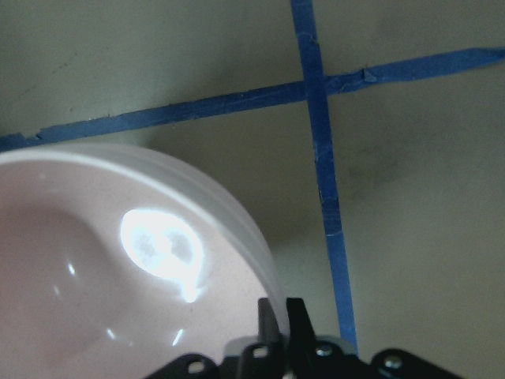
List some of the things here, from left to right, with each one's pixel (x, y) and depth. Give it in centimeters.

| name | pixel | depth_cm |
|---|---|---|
| blue tape | [315, 80] | 18.2 |
| blue tape | [454, 61] | 16.5 |

